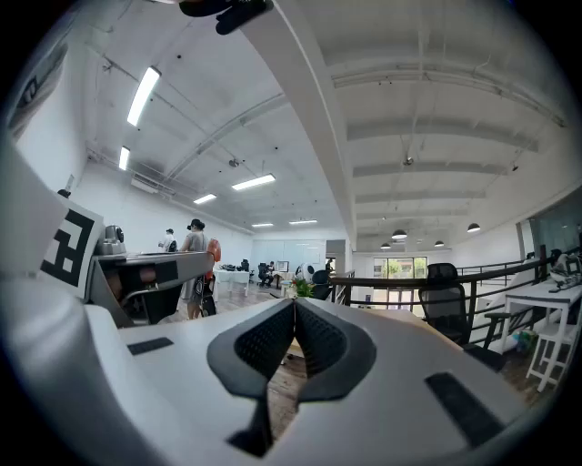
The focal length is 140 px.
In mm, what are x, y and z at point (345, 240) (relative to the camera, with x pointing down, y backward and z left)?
(401, -6013, -2319)

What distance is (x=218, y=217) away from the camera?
5813mm

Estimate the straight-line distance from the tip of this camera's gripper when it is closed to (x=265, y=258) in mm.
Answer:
6629

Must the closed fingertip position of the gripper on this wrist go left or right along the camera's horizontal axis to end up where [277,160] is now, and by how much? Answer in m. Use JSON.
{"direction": "left", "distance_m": 0.410}

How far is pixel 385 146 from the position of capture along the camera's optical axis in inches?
97.12

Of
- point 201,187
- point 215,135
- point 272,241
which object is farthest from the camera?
point 272,241

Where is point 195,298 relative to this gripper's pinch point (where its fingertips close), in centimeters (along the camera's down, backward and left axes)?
(89.5, -148.5, 137.6)

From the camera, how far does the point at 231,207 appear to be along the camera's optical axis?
20.477 feet

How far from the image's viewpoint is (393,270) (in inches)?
237.41

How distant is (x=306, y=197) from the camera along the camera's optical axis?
508.9 cm

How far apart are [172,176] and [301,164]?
4182 millimetres

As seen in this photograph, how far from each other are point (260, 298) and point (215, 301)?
1.499 m

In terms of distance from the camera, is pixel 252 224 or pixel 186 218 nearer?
pixel 186 218

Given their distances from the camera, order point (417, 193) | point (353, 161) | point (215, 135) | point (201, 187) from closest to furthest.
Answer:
point (215, 135) < point (353, 161) < point (417, 193) < point (201, 187)

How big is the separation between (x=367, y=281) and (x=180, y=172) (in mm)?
5131

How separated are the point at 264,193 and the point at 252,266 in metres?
3.595

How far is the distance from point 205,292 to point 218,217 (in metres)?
4.860

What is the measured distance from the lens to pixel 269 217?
691.8cm

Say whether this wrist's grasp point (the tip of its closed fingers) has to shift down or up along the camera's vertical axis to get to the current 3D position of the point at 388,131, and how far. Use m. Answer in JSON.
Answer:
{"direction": "up", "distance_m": 1.940}

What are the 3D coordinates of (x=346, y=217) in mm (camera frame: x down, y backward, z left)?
(-298, -2830, -1114)

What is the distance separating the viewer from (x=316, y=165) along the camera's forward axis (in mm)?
3392

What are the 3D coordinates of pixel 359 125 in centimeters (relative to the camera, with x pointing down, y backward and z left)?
(-201.9, -207.2, -124.2)

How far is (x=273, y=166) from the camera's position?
11.609ft

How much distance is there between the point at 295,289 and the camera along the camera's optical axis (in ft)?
3.573

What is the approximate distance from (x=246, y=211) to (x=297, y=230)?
2794mm

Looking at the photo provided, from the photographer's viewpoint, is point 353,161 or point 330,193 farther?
point 330,193

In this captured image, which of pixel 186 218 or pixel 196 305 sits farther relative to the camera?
pixel 186 218
